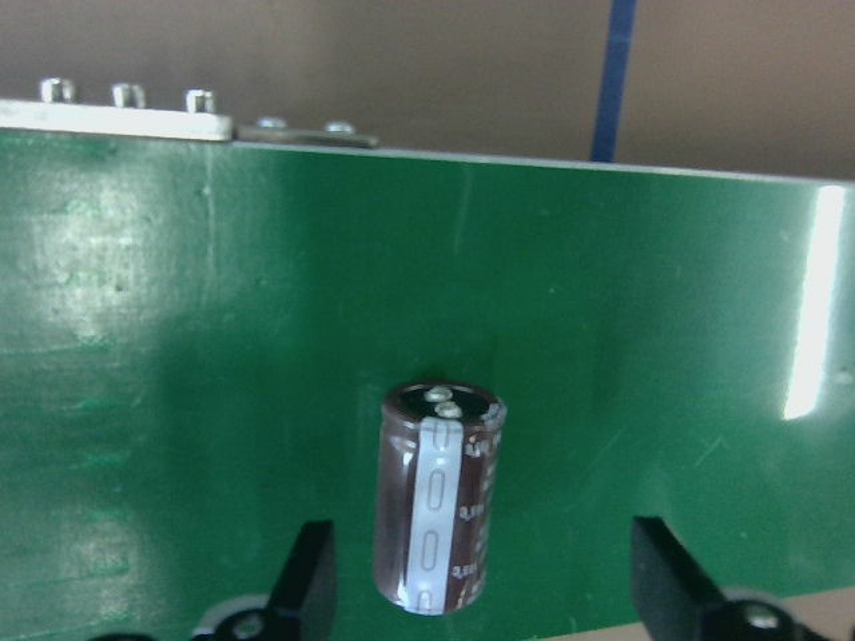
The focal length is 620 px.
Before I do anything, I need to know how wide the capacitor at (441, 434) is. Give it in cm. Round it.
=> 3 centimetres
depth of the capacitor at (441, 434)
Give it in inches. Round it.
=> Depth: 6 inches.
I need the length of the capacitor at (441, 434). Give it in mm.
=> My estimate is 60 millimetres.
